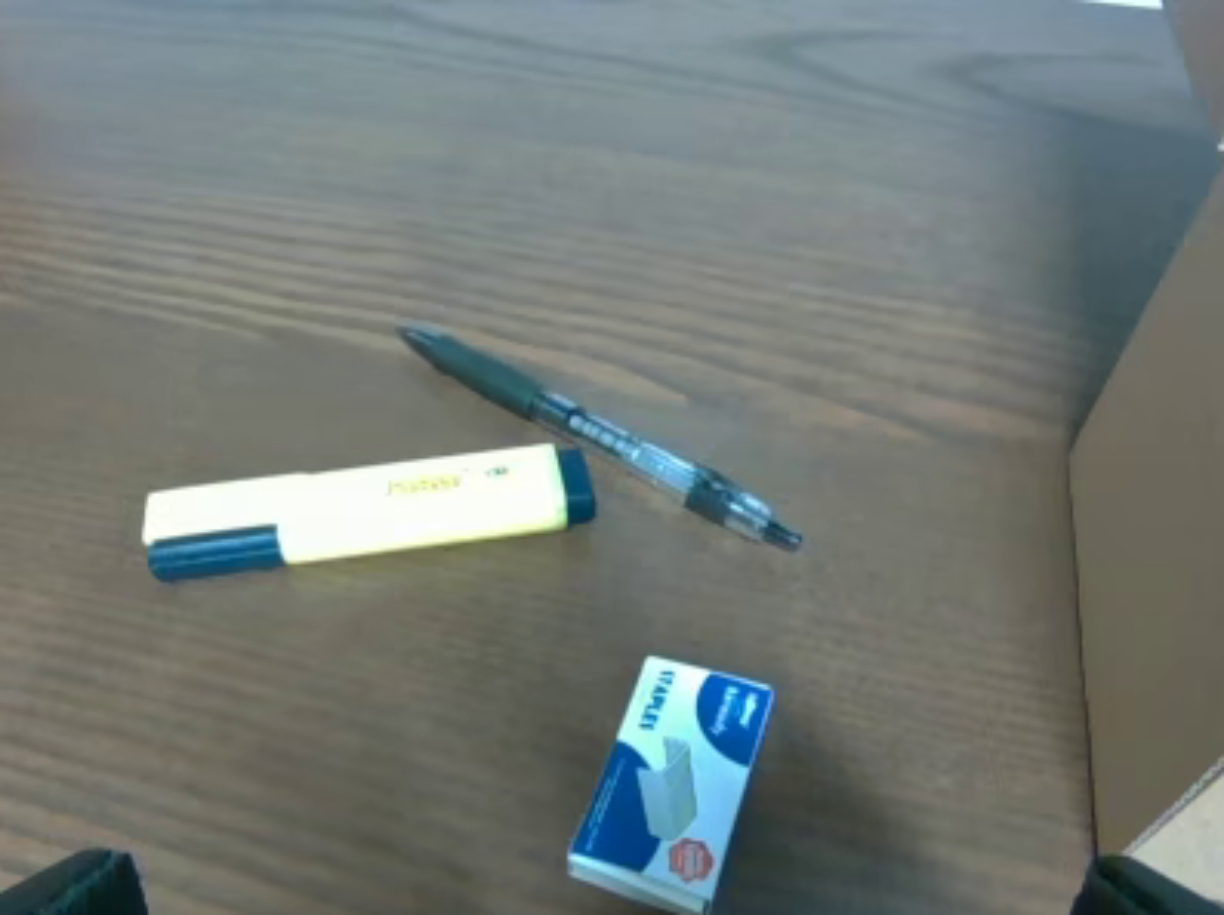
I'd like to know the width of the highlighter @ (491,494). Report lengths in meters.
approx. 0.022 m

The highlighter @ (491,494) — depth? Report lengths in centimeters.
approx. 26.7 cm

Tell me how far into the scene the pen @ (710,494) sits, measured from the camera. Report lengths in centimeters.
approx. 27.9 cm

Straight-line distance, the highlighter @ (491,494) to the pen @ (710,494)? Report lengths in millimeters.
approx. 61 mm

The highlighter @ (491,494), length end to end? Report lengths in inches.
approx. 4.6 in

